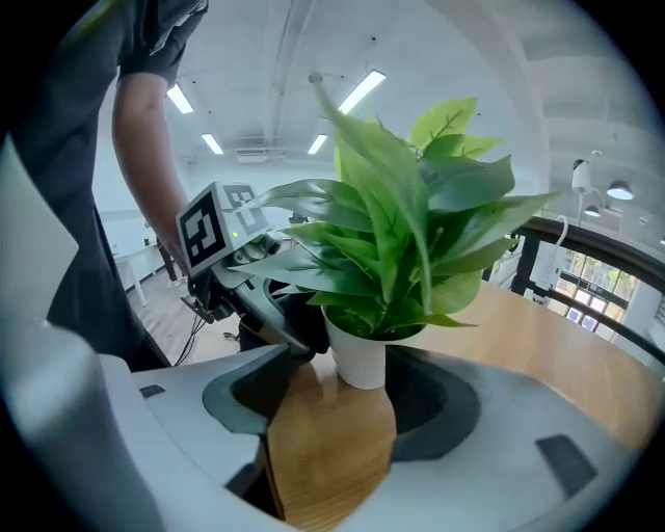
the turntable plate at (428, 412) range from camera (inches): Not in this picture.
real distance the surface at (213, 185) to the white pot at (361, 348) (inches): 7.1
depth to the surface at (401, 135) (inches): 121.3
